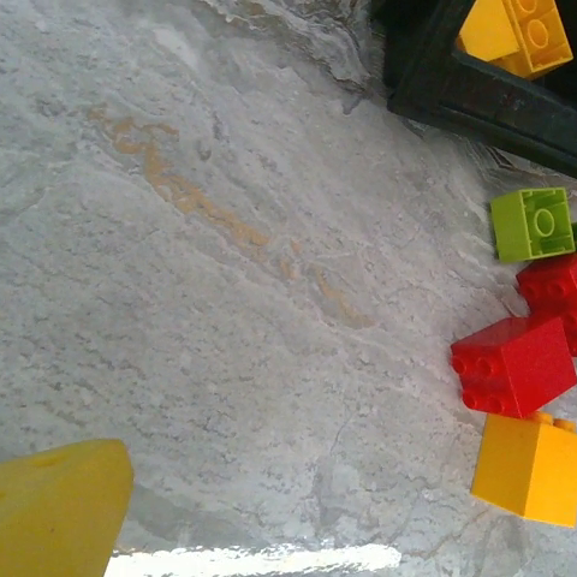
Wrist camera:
**how much do we shift the wrist sideways to center the fingers on the yellow lego located at column 529, row 471
Reply in plain English.**
The TCP must translate sideways to align with the yellow lego located at column 529, row 471, by 68mm right.

**how much further forward from the gripper tips to the yellow lego located at column 529, row 471
Reply in plain English.**
The gripper's remaining advance to be level with the yellow lego located at column 529, row 471 is 72mm.

**I'm aiming for the red lego located at column 513, row 366: left or right from here? Reply in plain English.**
With the gripper as reference, the red lego located at column 513, row 366 sits to the right.

**Homework: given the wrist camera view, must the robot's hand move up or down to point directly at the yellow lego located at column 529, row 471? Reply in plain English.**
To point right at the yellow lego located at column 529, row 471, the image-frame shift for the gripper is down.

**Teleop check — nudging the hand 52mm forward, would it still be short of the red lego located at column 513, row 366? Answer yes or no.**
Yes.

